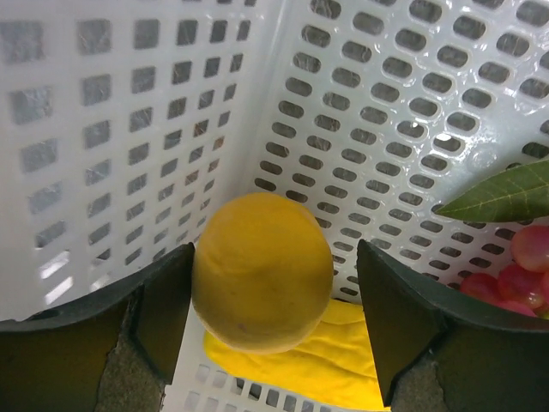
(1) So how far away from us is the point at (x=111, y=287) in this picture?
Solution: Around 95 millimetres.
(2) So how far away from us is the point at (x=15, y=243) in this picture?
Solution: Around 68 millimetres.
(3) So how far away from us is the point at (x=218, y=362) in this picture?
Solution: Around 166 millimetres.
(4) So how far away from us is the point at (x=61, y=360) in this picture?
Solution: Around 57 millimetres.
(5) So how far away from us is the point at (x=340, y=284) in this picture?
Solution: Around 184 millimetres.
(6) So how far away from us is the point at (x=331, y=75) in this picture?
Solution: Around 126 millimetres.
